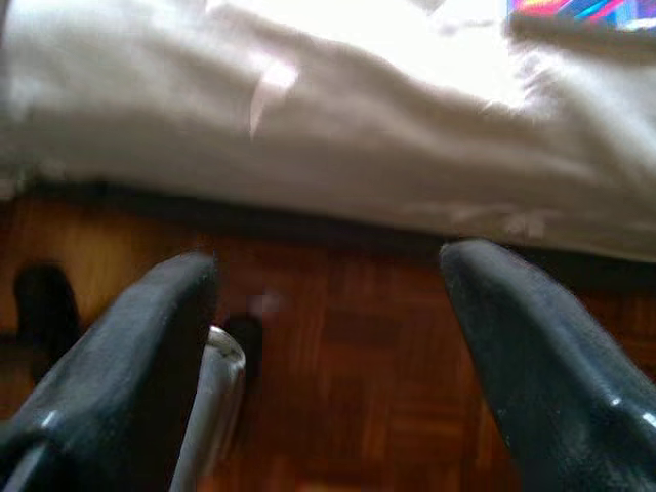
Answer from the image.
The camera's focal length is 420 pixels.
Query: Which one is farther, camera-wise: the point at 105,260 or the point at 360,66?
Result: The point at 105,260.
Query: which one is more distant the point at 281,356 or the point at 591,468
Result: The point at 281,356.
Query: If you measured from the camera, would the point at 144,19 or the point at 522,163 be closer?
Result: The point at 144,19.
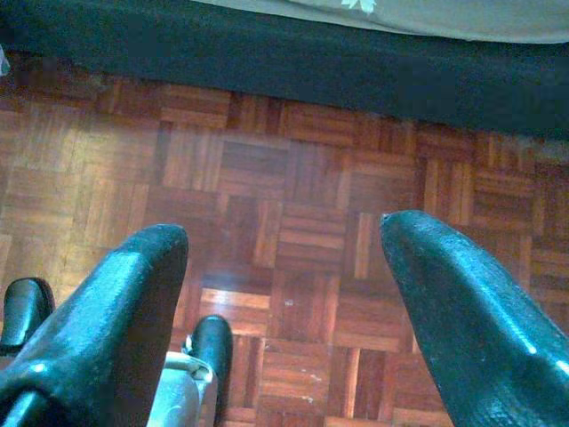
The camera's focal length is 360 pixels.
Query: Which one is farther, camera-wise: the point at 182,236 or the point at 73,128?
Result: The point at 73,128.
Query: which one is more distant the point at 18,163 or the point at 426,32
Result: The point at 18,163.
